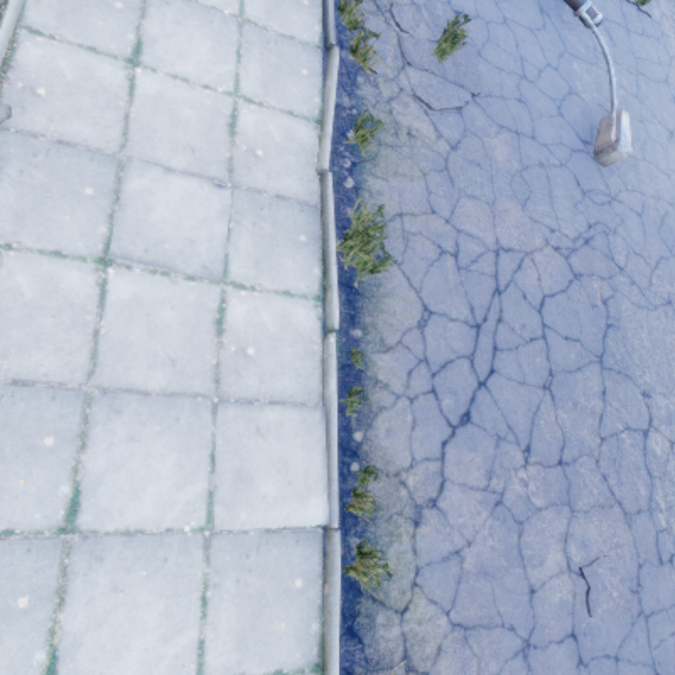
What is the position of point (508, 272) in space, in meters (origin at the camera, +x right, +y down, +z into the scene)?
(2.02, -0.82, 6.65)

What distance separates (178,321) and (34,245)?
1253 millimetres

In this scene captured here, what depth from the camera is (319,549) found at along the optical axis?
4.67 meters

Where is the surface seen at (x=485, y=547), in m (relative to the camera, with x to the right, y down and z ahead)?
(1.38, 1.97, 5.57)

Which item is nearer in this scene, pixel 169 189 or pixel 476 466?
pixel 169 189

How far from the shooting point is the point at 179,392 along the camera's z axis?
14.1 feet

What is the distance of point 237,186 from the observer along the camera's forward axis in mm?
4945

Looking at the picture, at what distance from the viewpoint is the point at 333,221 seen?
5.27m

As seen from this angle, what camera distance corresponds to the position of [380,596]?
16.0 feet

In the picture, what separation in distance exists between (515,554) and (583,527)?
41.5 inches

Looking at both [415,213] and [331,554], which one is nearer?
[331,554]

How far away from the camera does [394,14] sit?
651 cm

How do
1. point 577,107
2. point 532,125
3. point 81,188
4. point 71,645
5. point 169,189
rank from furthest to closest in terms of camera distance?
point 577,107 → point 532,125 → point 169,189 → point 81,188 → point 71,645

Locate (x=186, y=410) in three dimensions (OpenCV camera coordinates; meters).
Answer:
(-1.22, 0.57, 4.29)

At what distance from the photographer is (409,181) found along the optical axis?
613 centimetres

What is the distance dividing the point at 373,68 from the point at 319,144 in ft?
4.79

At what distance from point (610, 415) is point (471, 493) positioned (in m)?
2.46

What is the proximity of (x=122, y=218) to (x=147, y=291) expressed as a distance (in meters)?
0.65

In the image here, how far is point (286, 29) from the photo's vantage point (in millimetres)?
5667

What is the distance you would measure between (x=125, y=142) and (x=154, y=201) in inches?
23.7

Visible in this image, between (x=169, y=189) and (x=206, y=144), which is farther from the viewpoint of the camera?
(x=206, y=144)

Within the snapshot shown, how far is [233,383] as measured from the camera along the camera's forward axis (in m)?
4.55

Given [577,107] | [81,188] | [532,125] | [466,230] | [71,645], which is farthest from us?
[577,107]
